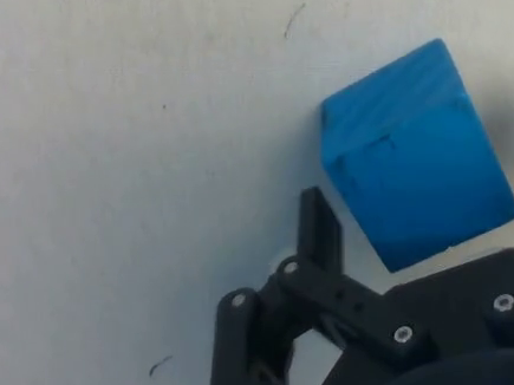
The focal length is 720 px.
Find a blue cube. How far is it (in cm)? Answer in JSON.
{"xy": [411, 163], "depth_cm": 21.8}
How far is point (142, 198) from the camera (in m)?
0.285
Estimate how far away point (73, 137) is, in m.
0.270
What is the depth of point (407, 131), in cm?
21.2
